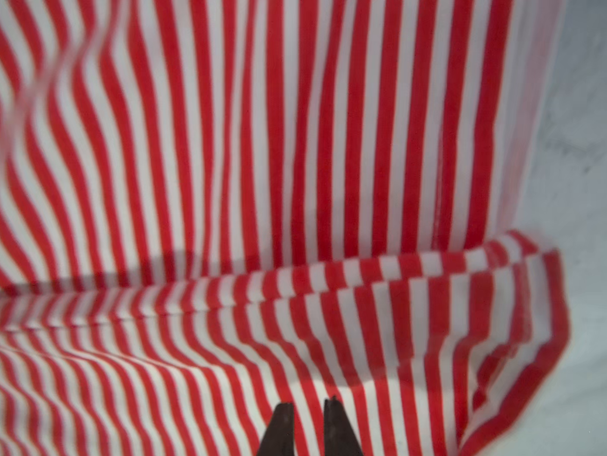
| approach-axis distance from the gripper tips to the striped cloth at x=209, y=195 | 3 centimeters. |
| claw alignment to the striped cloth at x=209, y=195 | Left: 3 centimeters, then up: 6 centimeters. |
